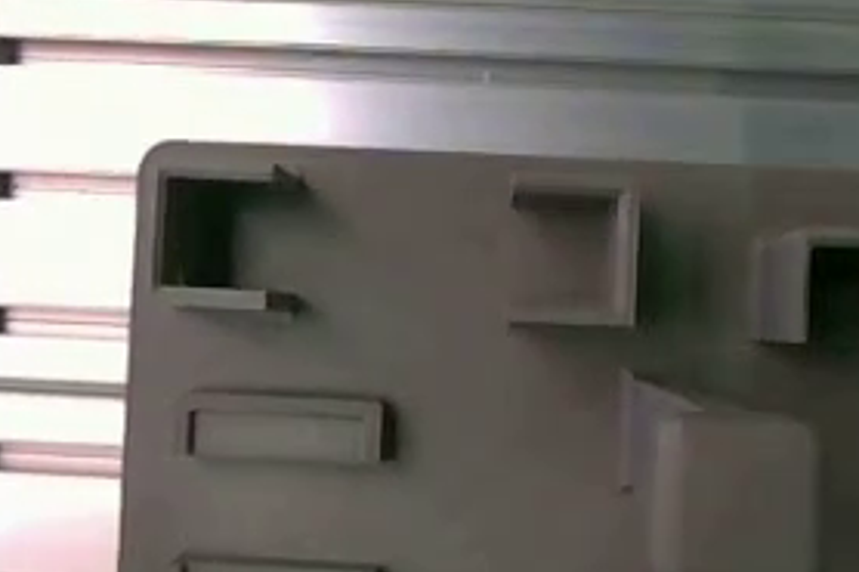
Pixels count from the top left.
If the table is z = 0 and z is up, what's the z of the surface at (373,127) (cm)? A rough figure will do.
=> Its height is 0 centimetres.
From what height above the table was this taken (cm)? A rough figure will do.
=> The camera is at 35 centimetres.
